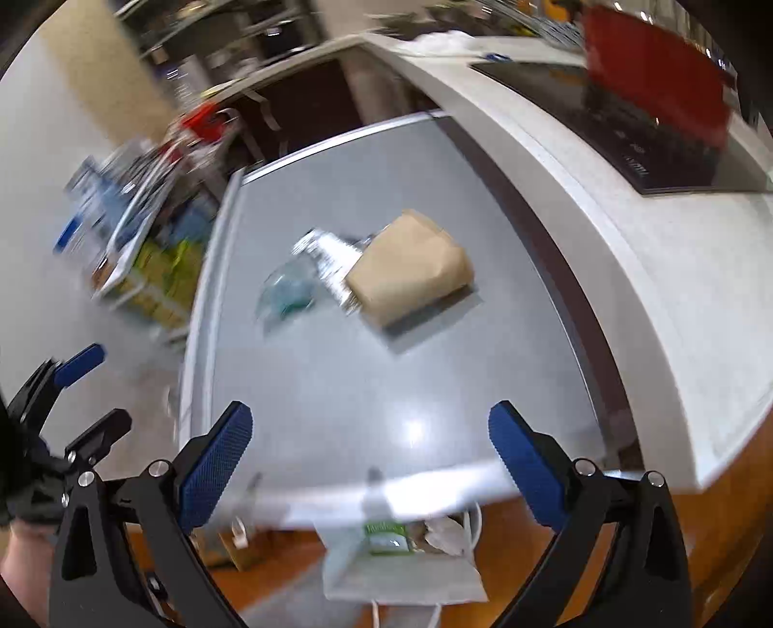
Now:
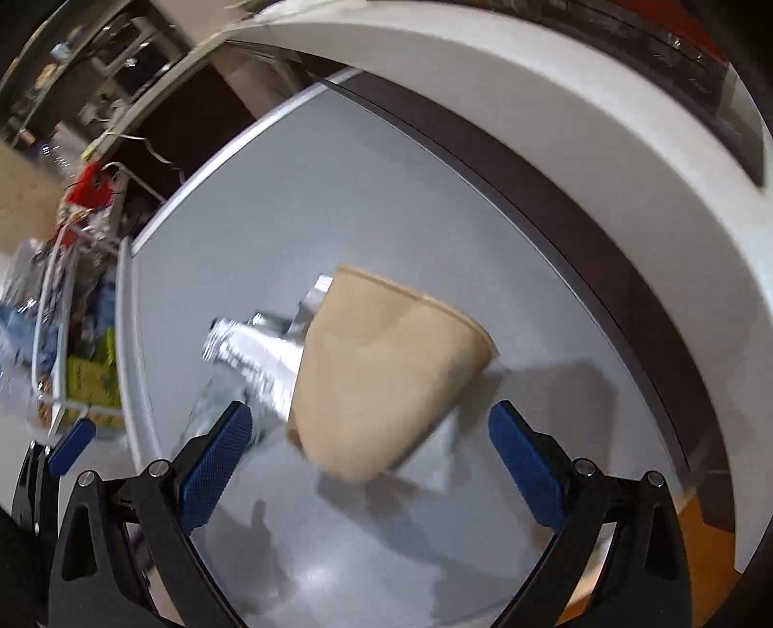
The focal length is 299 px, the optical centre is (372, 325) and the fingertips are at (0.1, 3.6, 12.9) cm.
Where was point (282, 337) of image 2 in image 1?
[352, 246]
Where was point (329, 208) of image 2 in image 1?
[403, 193]
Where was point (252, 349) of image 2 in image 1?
[331, 249]
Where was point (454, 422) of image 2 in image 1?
[441, 318]
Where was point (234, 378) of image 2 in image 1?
[310, 264]
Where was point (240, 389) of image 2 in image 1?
[311, 271]
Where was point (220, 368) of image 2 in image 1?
[303, 258]
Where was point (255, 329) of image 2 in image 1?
[337, 239]
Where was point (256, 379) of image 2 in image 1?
[326, 268]
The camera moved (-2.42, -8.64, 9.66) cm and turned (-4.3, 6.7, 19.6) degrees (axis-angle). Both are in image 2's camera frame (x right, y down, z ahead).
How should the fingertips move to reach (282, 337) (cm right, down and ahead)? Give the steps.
Match in image 1: (352, 246)
Lens distortion: small
Without the rotation = (352, 246) rotated by (4.3, -6.7, -19.6) degrees = (286, 238)
Shift in y = 238 − 337 = -99 px
Pixels from centre = 238 − 325 = -87 px
Depth = (focal length × move down − pixels from centre × move ahead) ÷ shift = (299 × (-8.64) − (-87) × 9.66) ÷ (-99) = (-2583.36 − (-840.42)) ÷ (-99) = -1742.94 ÷ (-99) = 17.6 cm
Right of the camera ≈ -5.5 cm
Down from the camera ≈ 0.8 cm
Offset = (right, down, depth) − fingertips = (-5.5, 0.8, 17.6) − (0.1, 3.6, 12.9) = (-5.6, -2.8, 4.7) cm
Between the fingers? no
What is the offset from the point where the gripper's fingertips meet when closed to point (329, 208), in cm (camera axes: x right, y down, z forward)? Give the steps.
Match in image 1: (403, 193)
Lens distortion: too large to triangulate
Depth by eye ≈ 21.3 cm
Right of the camera ≈ -3.3 cm
Down from the camera ≈ -8.9 cm
Offset = (right, down, depth) − fingertips = (-3.3, -8.9, 21.3) − (0.1, 3.6, 12.9) = (-3.4, -12.5, 8.4) cm
Between the fingers? no
